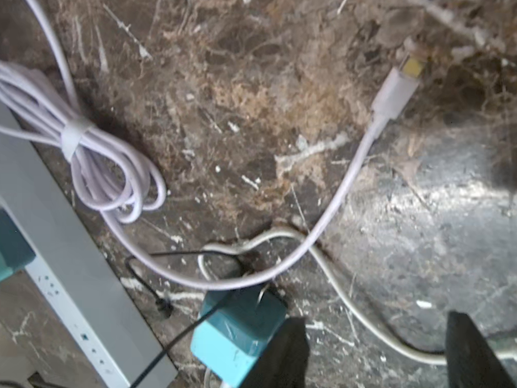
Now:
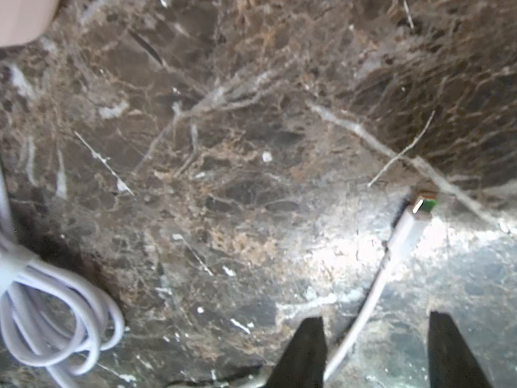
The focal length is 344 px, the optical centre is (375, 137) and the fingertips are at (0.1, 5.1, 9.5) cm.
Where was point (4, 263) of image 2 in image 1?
[70, 127]
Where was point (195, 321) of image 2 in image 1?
[215, 180]
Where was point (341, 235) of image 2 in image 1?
[320, 74]
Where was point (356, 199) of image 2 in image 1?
[329, 30]
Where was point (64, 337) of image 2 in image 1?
[117, 191]
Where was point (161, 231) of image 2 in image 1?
[177, 93]
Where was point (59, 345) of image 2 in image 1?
[112, 196]
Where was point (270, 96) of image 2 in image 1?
out of view
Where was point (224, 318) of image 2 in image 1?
[236, 175]
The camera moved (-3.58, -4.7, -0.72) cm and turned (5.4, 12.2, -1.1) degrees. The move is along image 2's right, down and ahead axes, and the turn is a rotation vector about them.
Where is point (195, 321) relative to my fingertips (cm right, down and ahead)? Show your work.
In image 1: (215, 180)
Lens distortion: small, but non-square pixels can throw off triangulation
Depth by eye: about 16.5 cm
Right of the camera: about -8.7 cm
Down from the camera: about 8.2 cm
Offset = (right, down, depth) - fingertips = (-8.7, 8.2, 16.5) - (0.1, 5.1, 9.5) = (-8.8, 3.1, 7.0) cm
If I closed now, would that point be between the fingertips? no
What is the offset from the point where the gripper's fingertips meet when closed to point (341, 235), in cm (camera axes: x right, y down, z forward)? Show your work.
In image 1: (320, 74)
Lens distortion: small, but non-square pixels can throw off triangulation
Depth by eye: about 13.5 cm
Right of the camera: about -1.4 cm
Down from the camera: about 3.6 cm
Offset = (right, down, depth) - fingertips = (-1.4, 3.6, 13.5) - (0.1, 5.1, 9.5) = (-1.5, -1.5, 4.0) cm
If I closed now, would that point be between the fingertips? no
